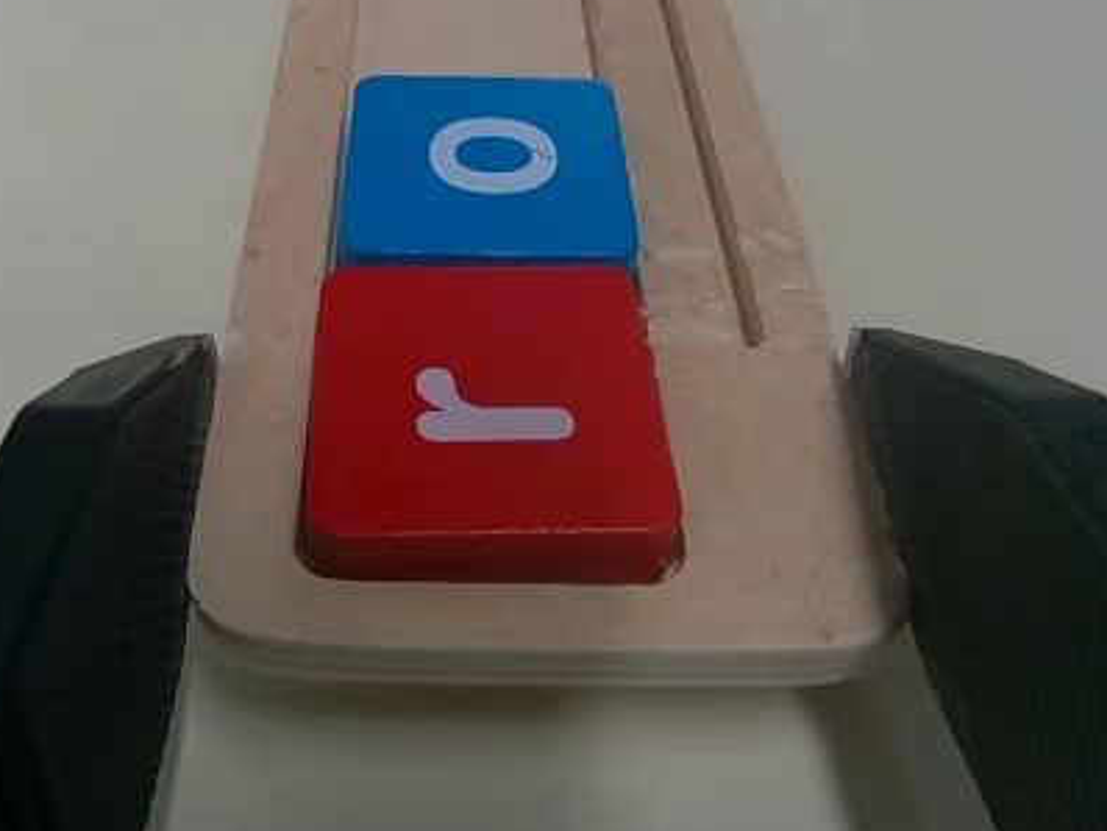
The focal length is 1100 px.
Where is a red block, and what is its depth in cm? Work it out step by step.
Position in the image: (488, 446)
Endpoints: (312, 425), (663, 425)
Span in pixels = 663 − 312 = 351 px
True span ≈ 3.0 cm
Distance = focal length × true span ÷ span in pixels = 1100 × 3.0 ÷ 351 = 9.4 cm
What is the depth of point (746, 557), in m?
0.091
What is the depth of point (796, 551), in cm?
9.1
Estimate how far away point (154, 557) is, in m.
0.081
